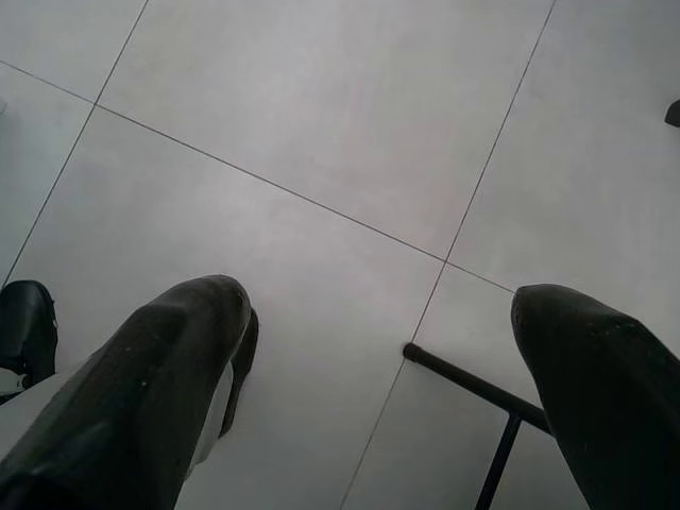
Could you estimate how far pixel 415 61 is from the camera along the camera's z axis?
0.63m

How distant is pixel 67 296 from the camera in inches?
23.60

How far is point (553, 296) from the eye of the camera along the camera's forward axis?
89mm

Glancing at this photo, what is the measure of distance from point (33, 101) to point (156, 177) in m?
0.20

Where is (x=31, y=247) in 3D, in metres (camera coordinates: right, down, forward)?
(-0.431, -0.005, 0.598)

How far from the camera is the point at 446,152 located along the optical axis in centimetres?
63.3

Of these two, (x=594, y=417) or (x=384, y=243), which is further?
(x=384, y=243)

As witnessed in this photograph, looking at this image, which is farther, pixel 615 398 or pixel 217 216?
pixel 217 216

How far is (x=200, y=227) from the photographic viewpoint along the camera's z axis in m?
0.61

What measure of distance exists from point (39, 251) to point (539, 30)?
0.79m

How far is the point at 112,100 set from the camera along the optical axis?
59.8cm

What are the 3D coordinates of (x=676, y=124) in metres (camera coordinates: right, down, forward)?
(0.512, -0.191, 0.653)

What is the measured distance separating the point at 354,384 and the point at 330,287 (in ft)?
0.47

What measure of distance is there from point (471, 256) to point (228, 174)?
36.9cm

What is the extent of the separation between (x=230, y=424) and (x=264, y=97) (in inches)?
18.20

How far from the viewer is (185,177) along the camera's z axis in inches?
23.75

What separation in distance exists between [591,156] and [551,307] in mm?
671

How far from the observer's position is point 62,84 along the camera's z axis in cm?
59.4

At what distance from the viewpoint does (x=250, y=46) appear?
0.61 m

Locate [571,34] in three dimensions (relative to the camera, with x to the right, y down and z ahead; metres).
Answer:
(0.350, -0.327, 0.648)

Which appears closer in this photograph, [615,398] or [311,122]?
[615,398]
